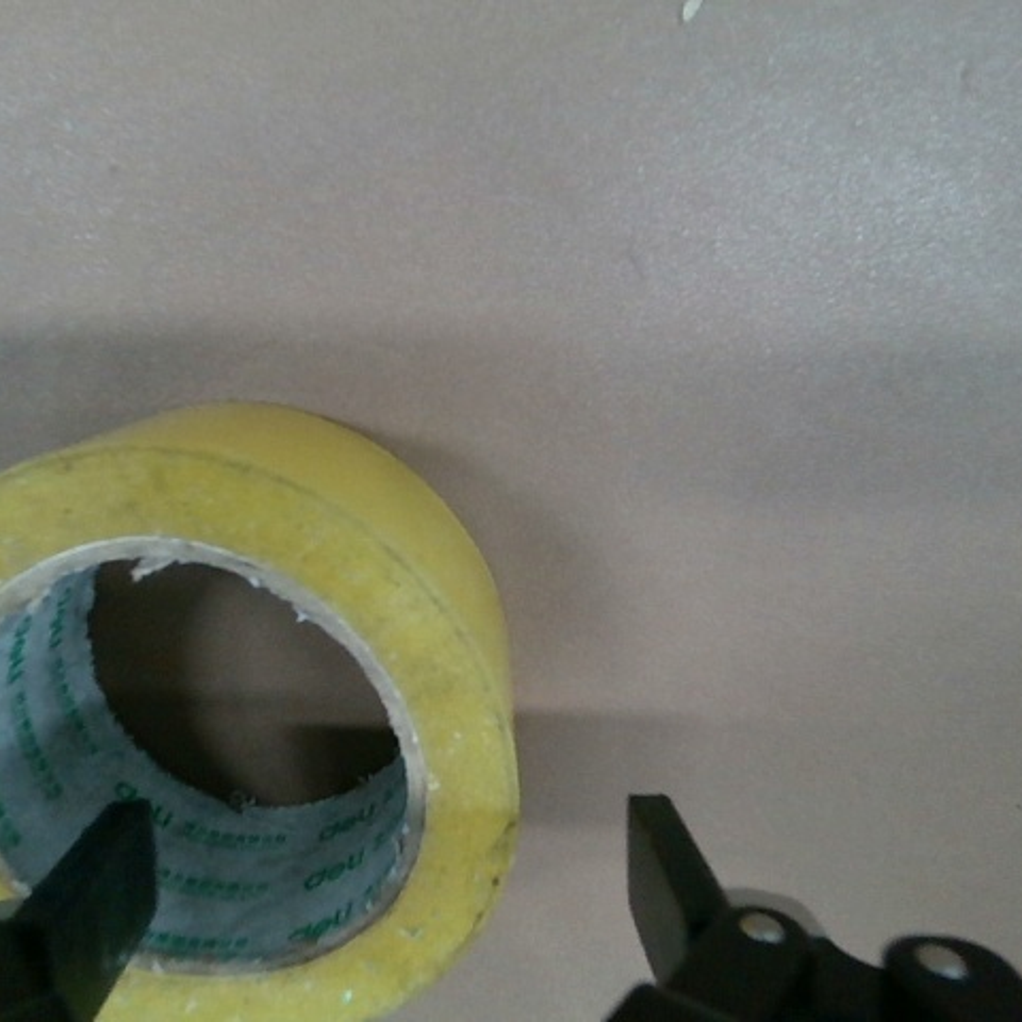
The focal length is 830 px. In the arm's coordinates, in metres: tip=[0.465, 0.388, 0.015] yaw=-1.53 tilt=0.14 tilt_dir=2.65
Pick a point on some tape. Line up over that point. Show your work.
Tape: at (320, 910)
Going straight down, the gripper lands at: (391, 814)
Gap right in the picture ≈ -0.010 m
Gap up in the picture ≈ -0.008 m
Picture right, in the arm's axes = (cos(yaw), sin(yaw)) = (cos(-1.53), sin(-1.53)) = (0.041, -0.999)
Picture up, in the arm's axes = (-sin(yaw), cos(yaw)) = (0.999, 0.041)
Move = gap right × picture right + gap up × picture up = -0.010 × (0.041, -0.999) + (-0.008) × (0.999, 0.041) = (-0.008, 0.010) m
Goal = tip + move = (0.465, 0.388) + (-0.008, 0.010) = (0.457, 0.398) m
Length of the move = √((-0.008)² + 0.010²) = 0.013 m
Lined up before moving (within 0.02 m)? 0.013 < 0.02, so yes
